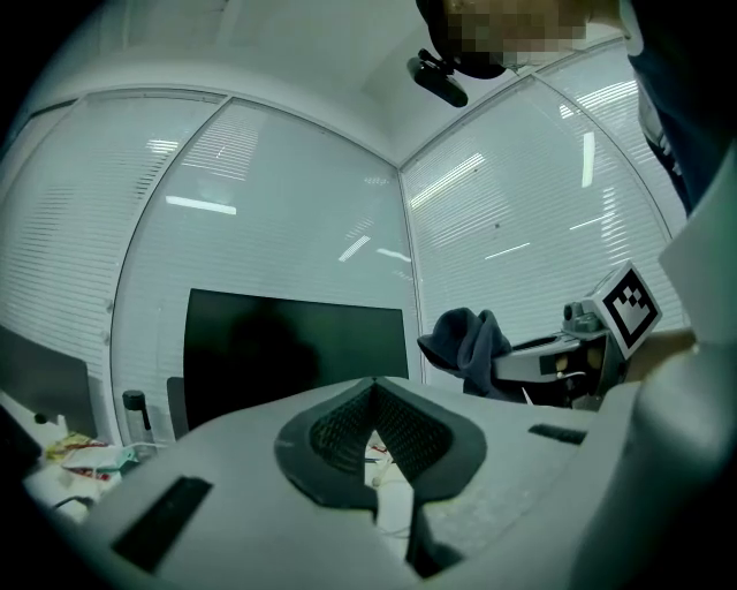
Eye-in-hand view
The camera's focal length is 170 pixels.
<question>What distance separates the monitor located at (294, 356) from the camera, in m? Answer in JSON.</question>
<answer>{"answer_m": 0.377}</answer>
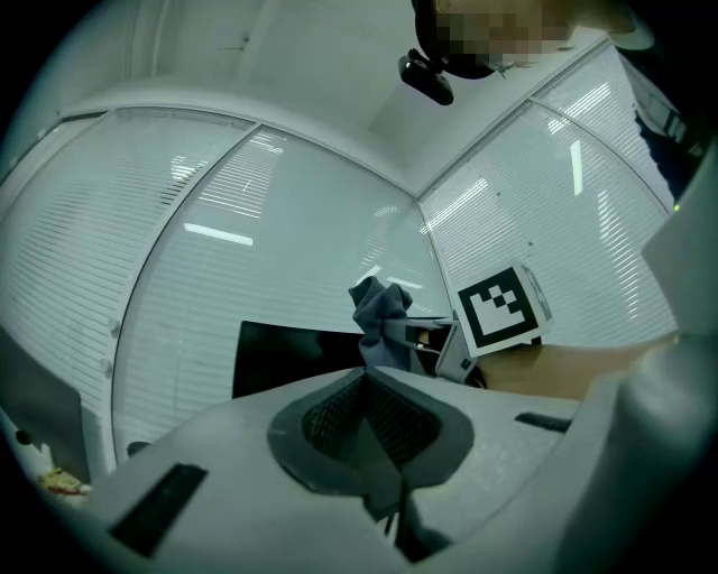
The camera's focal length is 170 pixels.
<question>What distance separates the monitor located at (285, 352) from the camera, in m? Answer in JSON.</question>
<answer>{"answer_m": 0.233}</answer>
